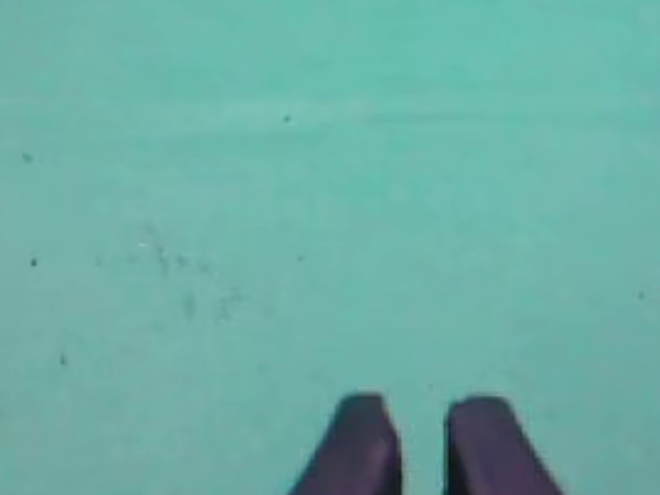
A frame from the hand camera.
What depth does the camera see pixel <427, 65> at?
Pixel <427, 65> has a depth from the camera of 415 mm.

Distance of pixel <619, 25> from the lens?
In camera coordinates, pixel <619, 25> has a depth of 417 mm.

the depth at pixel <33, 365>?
Measured from the camera, pixel <33, 365> is 335 mm away.

